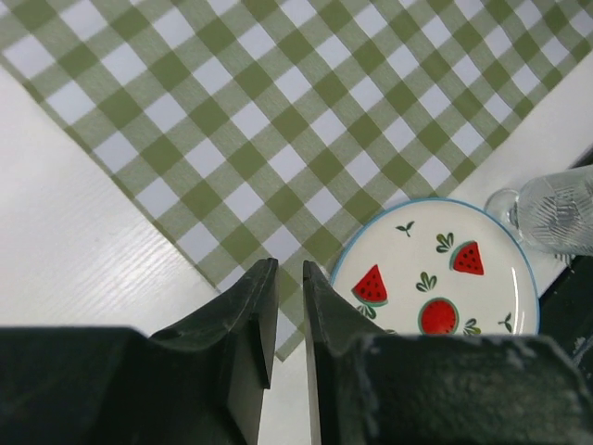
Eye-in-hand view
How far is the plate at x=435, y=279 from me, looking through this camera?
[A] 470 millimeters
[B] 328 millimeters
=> B
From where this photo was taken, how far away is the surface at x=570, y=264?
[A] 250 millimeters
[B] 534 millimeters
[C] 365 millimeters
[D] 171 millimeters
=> C
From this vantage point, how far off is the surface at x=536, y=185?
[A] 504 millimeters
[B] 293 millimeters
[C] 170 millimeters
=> B
